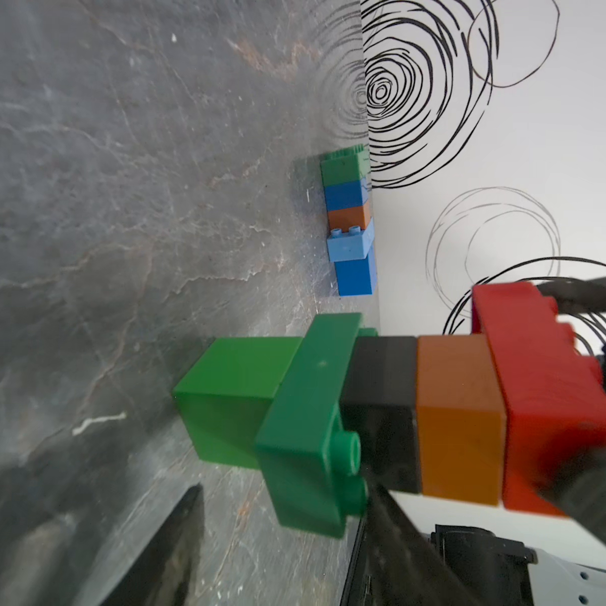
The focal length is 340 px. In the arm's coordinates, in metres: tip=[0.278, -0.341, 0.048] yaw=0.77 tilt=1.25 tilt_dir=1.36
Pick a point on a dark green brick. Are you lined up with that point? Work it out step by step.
Dark green brick: pixel (304, 419)
Where the gripper would land if lowered vertically: (283, 498)
Gap right in the image ~ -0.006 m (as if seen from straight overhead; perspective puts the point's pixel right of the landing spot)
Gap up in the image ~ 0.023 m
Image right, in the arm's axes = (cos(yaw), sin(yaw)) = (cos(0.77), sin(0.77)) = (0.718, 0.696)
Image up, in the arm's axes = (-sin(yaw), cos(yaw)) = (-0.696, 0.718)
Move = gap right * image right + gap up * image up = -0.006 * (0.718, 0.696) + 0.023 * (-0.696, 0.718) = (-0.020, 0.012) m
Goal = tip + move = (0.278, -0.341) + (-0.020, 0.012) = (0.258, -0.329) m
Length of the move = sqrt((-0.020)**2 + 0.012**2) = 0.023 m
Lined up (within 0.02 m)? 0.023 >= 0.02, so no
